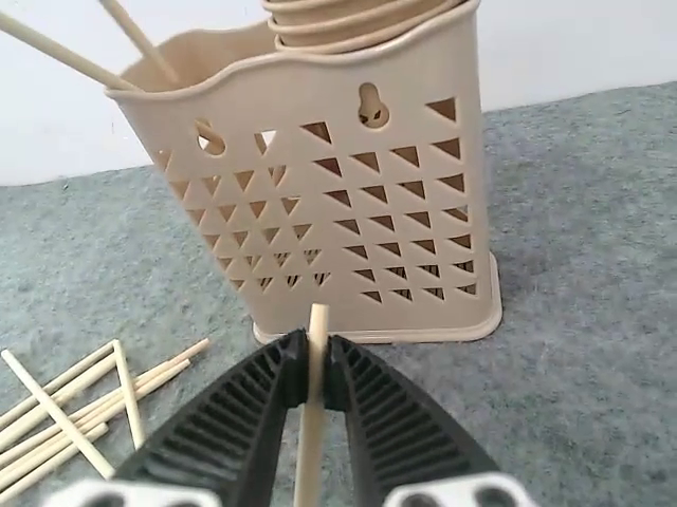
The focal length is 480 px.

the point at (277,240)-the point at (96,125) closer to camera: the point at (277,240)
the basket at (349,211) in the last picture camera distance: 204 mm
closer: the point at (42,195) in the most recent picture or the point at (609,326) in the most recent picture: the point at (609,326) in the most recent picture
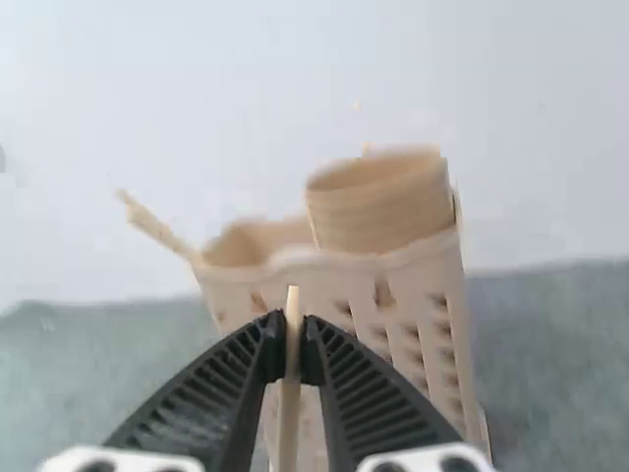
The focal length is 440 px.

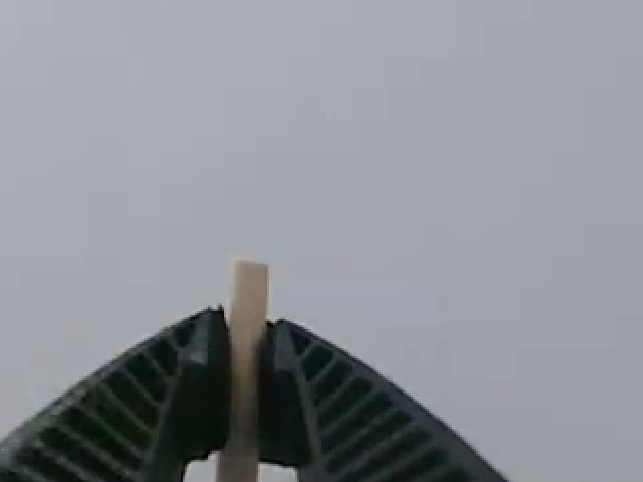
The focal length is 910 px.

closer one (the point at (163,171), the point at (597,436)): the point at (597,436)
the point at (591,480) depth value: 426 mm
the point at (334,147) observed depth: 514 mm
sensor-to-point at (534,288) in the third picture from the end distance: 259 mm
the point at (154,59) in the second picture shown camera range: 493 mm
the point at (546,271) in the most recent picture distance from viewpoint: 462 mm
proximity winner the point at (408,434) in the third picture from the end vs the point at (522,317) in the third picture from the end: the point at (408,434) in the third picture from the end
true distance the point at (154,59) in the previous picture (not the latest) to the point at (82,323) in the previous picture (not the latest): 341 mm
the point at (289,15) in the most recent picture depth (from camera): 559 mm
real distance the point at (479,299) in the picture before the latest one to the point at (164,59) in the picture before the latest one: 415 mm
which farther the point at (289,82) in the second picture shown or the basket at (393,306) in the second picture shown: the point at (289,82) in the second picture shown
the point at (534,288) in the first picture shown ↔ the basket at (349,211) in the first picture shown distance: 120 mm
